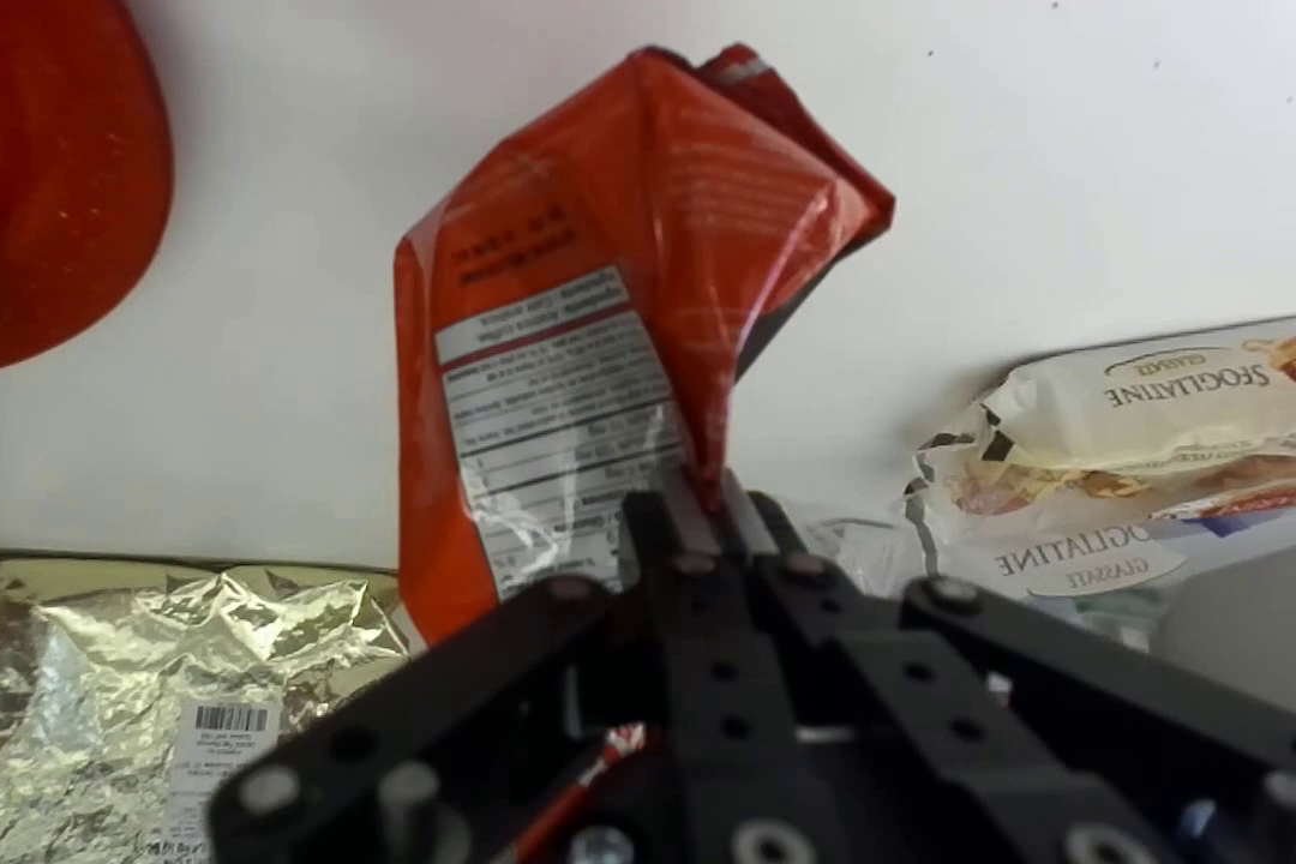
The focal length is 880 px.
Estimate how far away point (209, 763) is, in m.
0.499
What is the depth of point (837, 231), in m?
0.156
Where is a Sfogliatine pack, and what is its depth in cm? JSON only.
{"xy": [1141, 456], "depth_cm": 38.7}
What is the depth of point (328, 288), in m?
0.315
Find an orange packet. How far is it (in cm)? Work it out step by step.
Pixel: (551, 239)
Edge pixels: (446, 196), (719, 481)
Size in pixels = sqrt((719 - 446)**2 + (481 - 196)**2) = 395 px
Physical size ~ 8.0 cm
Distance from the camera = focal length * physical size / size in pixels = 880 * 8.0 / 395 = 17.8 cm
